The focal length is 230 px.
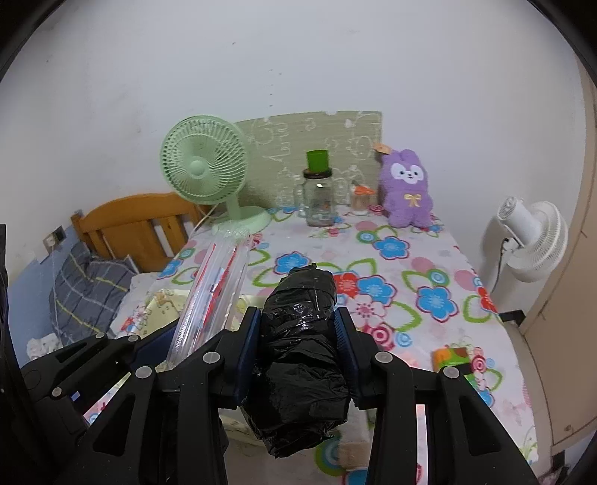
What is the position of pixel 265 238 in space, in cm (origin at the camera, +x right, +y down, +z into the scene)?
(-7.7, -4.2, 56.2)

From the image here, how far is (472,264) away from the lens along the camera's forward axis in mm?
727

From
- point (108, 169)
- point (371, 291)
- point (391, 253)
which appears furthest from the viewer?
point (108, 169)

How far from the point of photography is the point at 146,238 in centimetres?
82.2

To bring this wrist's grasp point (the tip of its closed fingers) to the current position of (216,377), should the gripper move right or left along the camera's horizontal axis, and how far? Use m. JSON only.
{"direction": "left", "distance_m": 0.030}

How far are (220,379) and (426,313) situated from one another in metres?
0.343

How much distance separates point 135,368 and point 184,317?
0.151 ft

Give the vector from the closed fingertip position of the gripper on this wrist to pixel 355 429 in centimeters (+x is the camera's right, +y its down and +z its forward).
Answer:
(6.2, 15.0, 6.0)

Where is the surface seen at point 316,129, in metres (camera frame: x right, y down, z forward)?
(0.054, -0.347, 0.564)

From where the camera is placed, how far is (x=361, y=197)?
0.572 m

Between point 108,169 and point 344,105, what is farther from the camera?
point 108,169

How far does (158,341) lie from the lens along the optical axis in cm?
11.0

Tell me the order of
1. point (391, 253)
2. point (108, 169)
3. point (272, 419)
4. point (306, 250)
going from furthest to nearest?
1. point (108, 169)
2. point (306, 250)
3. point (391, 253)
4. point (272, 419)

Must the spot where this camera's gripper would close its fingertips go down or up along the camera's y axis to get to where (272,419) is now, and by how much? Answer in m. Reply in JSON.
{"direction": "down", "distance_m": 0.025}

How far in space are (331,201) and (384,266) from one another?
21.0 cm

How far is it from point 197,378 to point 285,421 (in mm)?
35

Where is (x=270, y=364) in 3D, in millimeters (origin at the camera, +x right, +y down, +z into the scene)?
(-11, 46, 89)

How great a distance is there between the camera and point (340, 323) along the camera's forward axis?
0.335 feet

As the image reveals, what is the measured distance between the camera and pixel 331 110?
1.727 ft

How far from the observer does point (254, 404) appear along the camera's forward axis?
0.254 feet

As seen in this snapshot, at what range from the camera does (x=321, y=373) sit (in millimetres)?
83

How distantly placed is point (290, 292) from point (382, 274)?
1.077 ft

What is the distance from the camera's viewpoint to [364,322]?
0.327 meters

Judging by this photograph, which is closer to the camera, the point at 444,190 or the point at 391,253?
the point at 391,253

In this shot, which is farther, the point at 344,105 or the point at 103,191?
the point at 103,191

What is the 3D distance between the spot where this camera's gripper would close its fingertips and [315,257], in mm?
347

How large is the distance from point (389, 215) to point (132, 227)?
968 mm
